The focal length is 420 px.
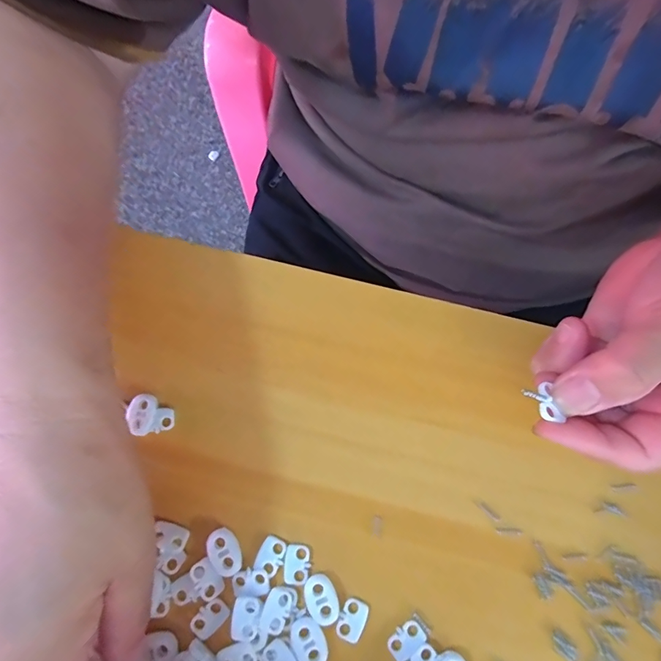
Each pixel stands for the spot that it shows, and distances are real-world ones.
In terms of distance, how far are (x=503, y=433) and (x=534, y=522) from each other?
46 millimetres

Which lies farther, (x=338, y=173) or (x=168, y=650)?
(x=338, y=173)

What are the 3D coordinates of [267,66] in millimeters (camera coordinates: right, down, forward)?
(-54, -226, 357)

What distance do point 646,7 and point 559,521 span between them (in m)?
0.234

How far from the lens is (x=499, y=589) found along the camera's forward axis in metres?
0.207

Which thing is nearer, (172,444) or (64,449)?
(64,449)

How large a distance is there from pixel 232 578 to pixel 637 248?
10.39 inches

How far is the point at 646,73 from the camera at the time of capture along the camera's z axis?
0.596ft

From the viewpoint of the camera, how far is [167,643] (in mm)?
200

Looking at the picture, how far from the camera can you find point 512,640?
0.201 meters

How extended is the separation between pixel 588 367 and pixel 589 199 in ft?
0.378

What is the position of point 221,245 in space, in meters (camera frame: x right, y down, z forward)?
(-0.221, -0.173, 0.846)

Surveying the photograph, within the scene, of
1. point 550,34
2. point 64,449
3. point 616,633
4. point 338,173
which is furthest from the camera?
point 338,173

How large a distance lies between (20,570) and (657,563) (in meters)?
0.282

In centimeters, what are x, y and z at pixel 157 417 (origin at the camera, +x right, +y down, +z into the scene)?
(-9.4, 4.7, 22.8)

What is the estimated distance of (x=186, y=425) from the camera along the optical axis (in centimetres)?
23.0

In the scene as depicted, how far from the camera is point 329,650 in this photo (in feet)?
0.657

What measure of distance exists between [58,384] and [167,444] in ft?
0.260

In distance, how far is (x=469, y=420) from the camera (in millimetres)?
230

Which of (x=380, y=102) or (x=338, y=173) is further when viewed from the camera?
(x=338, y=173)

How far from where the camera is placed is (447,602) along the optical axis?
0.206 metres

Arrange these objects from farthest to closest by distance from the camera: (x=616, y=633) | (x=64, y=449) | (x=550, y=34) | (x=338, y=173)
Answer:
(x=338, y=173)
(x=616, y=633)
(x=550, y=34)
(x=64, y=449)

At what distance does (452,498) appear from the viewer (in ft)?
0.720
